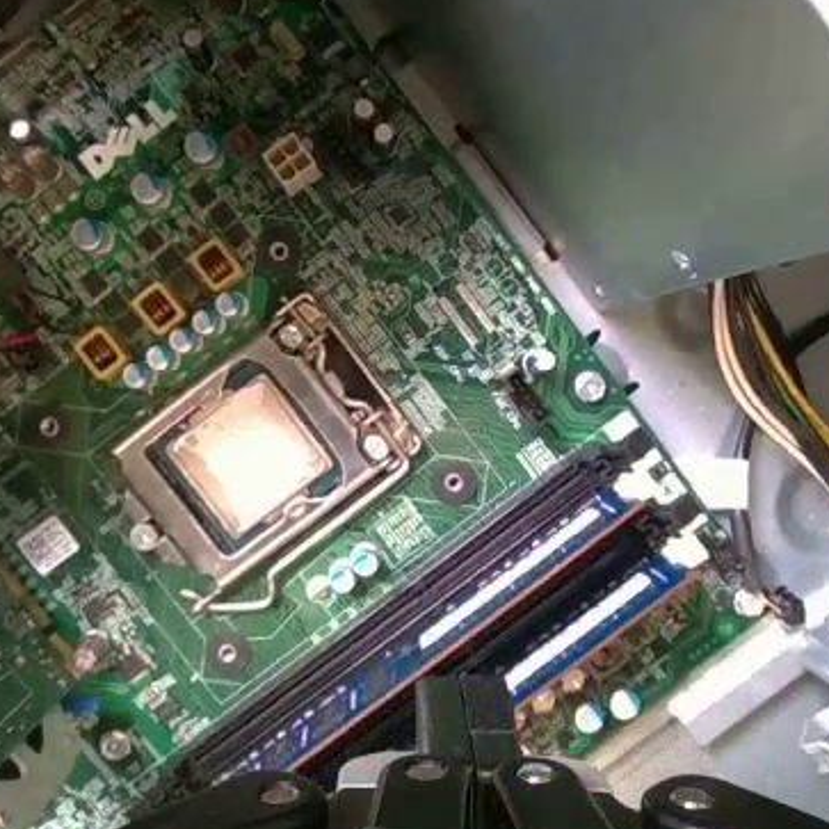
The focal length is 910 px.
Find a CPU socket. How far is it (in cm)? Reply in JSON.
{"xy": [261, 457], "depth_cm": 23.1}
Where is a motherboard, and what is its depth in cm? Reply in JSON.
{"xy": [124, 460], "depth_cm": 23.1}
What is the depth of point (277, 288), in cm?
23.2
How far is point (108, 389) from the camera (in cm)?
23.3
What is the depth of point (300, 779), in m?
0.111
